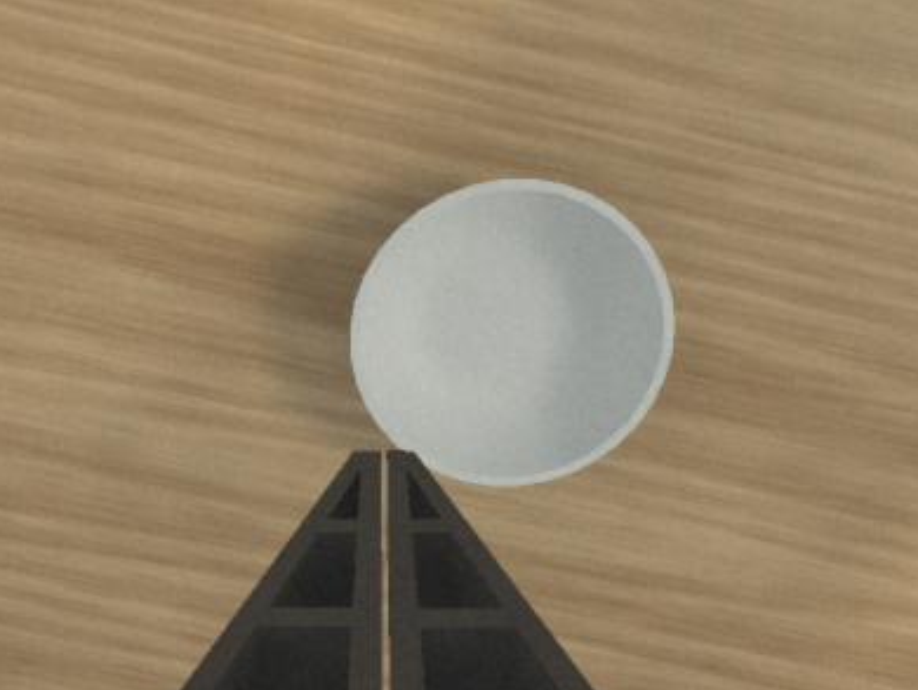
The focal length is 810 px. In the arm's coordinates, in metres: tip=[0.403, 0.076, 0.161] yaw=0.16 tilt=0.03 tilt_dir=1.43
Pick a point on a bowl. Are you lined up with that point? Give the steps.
Bowl: at (511, 333)
Where the gripper would land: (379, 305)
Gap right in the picture ≈ 0.042 m
Gap up in the picture ≈ -0.014 m
Picture right, in the arm's axes = (cos(yaw), sin(yaw)) = (cos(0.16), sin(0.16)) = (0.987, 0.159)
Picture up, in the arm's axes = (-sin(yaw), cos(yaw)) = (-0.159, 0.987)
Move = gap right * picture right + gap up * picture up = 0.042 * (0.987, 0.159) + (-0.014) * (-0.159, 0.987) = (0.044, -0.007) m
Target = tip + move = (0.403, 0.076) + (0.044, -0.007) = (0.447, 0.069) m
Distance to move = sqrt(0.044^2 + (-0.007)^2) = 0.045 m
Lined up (within 0.02 m)? 0.045 >= 0.02, so no
